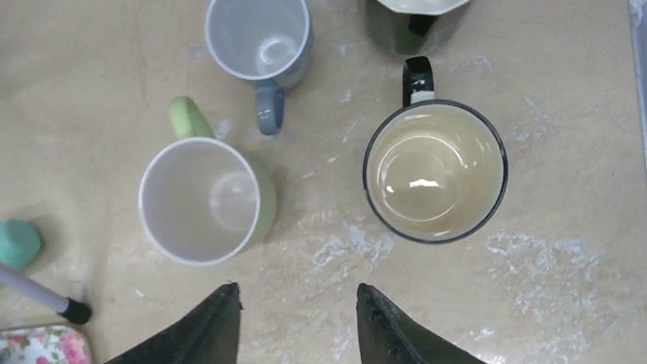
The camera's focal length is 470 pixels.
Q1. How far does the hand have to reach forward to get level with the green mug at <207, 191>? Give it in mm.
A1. About 213 millimetres.

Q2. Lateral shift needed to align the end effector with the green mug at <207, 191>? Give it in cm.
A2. 7.6 centimetres left.

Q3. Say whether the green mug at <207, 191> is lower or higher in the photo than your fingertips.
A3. Higher.

